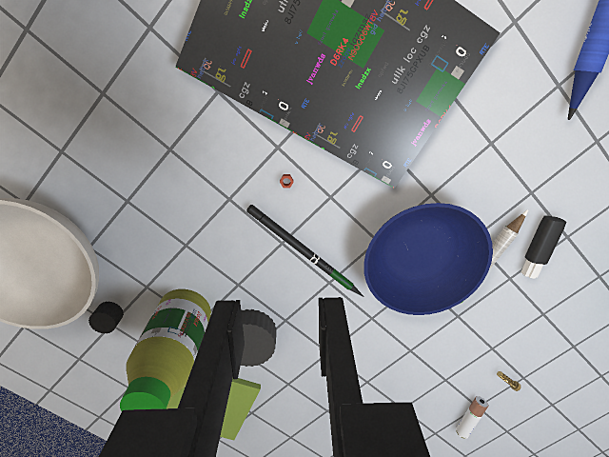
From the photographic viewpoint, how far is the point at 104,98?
0.271 m

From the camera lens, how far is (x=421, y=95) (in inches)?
10.41

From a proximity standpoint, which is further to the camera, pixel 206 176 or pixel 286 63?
pixel 206 176

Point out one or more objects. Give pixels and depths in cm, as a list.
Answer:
- book (342, 69): 25.6 cm
- bottle (166, 350): 27.3 cm
- nut (286, 185): 29.8 cm
- bowl (428, 259): 32.8 cm
- pen (302, 248): 31.7 cm
- cap (257, 337): 33.8 cm

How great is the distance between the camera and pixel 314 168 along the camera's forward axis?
29.6 centimetres

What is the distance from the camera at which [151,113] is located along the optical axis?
27.6 cm

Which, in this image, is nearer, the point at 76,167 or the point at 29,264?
the point at 76,167

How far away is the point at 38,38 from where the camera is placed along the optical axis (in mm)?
254

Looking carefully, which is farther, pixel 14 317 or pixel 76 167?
pixel 14 317

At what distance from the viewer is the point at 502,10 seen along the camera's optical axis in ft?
0.829

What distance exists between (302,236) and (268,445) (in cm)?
26.9

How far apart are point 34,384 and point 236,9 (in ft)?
1.336

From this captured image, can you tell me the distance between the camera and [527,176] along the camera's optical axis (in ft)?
0.991

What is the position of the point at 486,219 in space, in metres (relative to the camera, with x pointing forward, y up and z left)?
(0.317, 0.008, -0.154)

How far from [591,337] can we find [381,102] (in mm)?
323

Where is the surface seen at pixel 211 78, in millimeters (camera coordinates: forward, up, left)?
(257, 103, 64)

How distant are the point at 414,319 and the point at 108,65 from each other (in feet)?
1.081

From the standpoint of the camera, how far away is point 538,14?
0.254m
